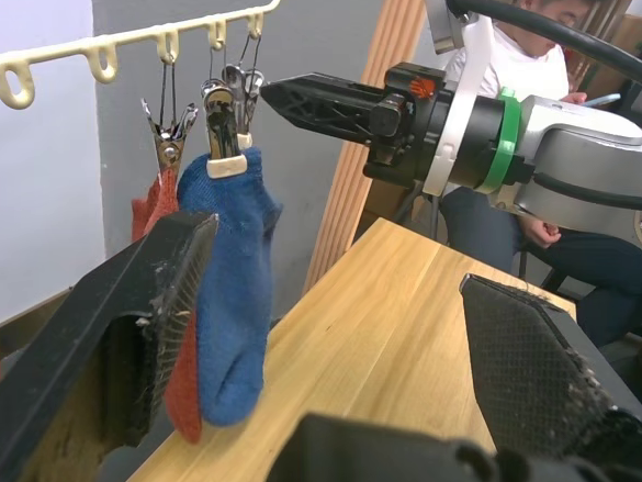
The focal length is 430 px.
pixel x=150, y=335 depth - 6.2 centimeters
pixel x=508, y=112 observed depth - 21.8 centimeters
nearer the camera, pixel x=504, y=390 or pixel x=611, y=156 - pixel x=504, y=390
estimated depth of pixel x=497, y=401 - 8.3 centimeters
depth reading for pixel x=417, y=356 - 43.6 centimeters
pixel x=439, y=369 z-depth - 42.2 centimeters
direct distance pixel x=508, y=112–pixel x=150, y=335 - 21.1 centimeters
